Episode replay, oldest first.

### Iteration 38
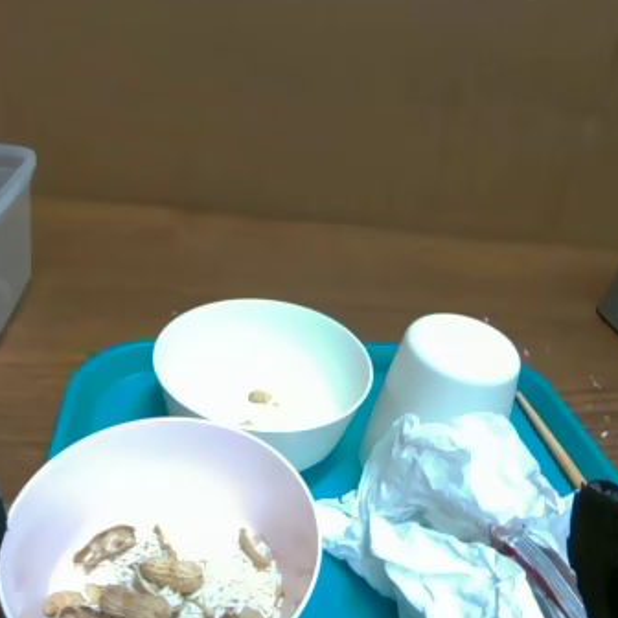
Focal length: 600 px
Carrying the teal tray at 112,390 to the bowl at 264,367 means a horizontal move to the right in the frame.

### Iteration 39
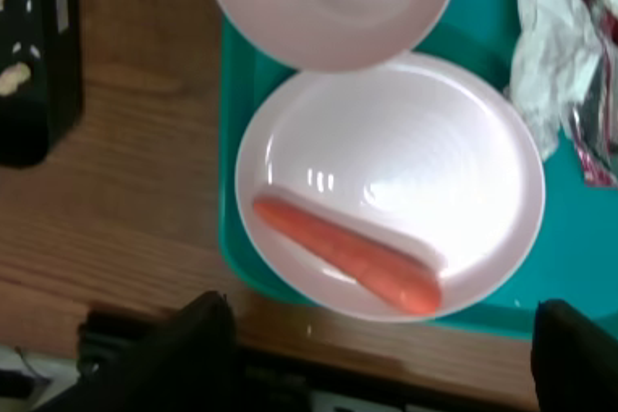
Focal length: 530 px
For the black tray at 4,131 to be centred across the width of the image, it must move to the right.
